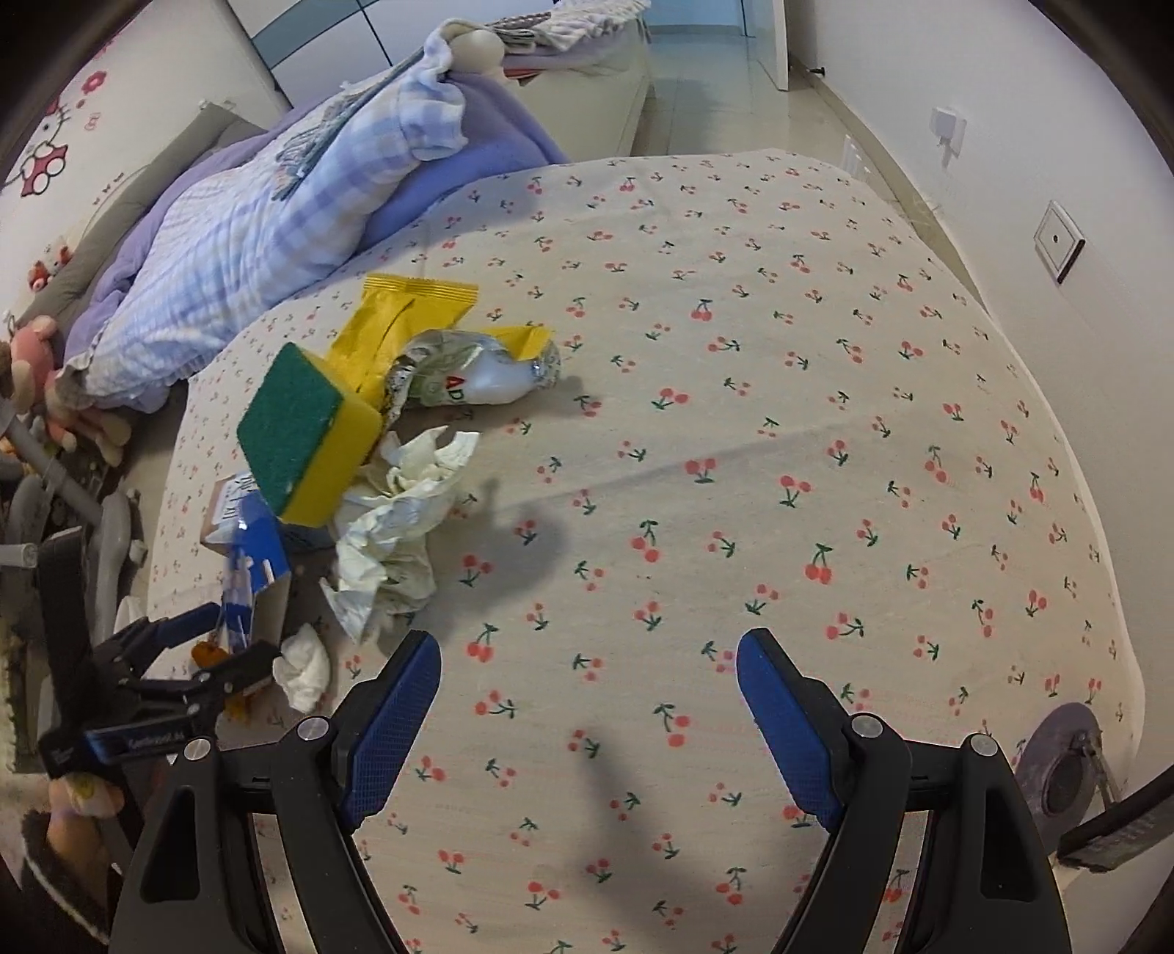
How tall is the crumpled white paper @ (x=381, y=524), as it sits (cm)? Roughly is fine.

6

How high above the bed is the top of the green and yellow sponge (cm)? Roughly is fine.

8

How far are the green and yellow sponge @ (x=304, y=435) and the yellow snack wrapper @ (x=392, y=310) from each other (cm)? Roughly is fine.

9

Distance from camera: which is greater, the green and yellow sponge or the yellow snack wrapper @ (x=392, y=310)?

yellow snack wrapper

